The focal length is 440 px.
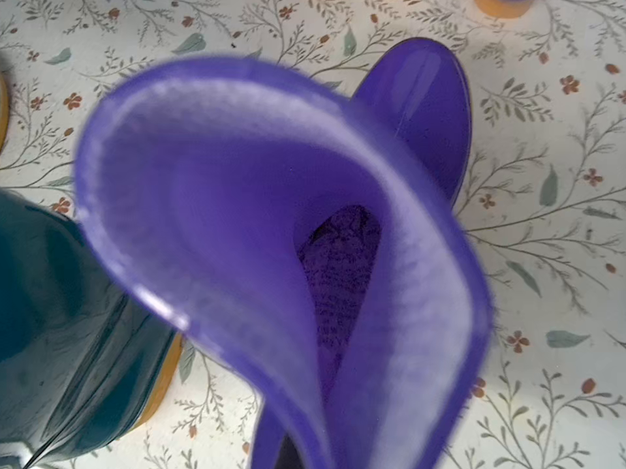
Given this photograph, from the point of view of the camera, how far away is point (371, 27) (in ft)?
1.292

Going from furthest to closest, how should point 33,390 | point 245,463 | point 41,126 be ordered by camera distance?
point 41,126 → point 245,463 → point 33,390

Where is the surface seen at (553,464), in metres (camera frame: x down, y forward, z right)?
(0.149, 0.319, 0.170)

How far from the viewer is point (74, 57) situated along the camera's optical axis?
422 millimetres

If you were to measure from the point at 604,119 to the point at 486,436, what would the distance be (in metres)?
0.257

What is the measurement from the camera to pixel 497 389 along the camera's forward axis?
33.1 centimetres

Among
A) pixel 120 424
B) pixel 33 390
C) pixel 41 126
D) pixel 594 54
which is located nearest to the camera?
pixel 33 390

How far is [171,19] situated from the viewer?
1.370 feet

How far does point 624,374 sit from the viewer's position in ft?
1.059

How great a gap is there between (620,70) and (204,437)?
0.443 meters

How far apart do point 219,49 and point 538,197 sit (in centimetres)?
30.9

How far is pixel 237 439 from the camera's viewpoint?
1.135 feet

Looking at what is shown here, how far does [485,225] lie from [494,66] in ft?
0.446

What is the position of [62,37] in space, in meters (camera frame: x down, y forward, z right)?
(-0.183, 0.427, -0.247)

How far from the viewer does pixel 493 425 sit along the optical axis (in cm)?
32.8

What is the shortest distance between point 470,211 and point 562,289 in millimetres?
88

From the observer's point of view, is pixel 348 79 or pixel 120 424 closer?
pixel 120 424

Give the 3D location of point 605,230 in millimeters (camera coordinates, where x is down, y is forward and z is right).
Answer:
(-4, 341, 231)

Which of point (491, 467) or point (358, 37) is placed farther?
point (358, 37)

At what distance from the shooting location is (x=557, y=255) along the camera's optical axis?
34.2 cm

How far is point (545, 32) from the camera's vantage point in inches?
14.75

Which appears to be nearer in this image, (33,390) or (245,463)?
(33,390)
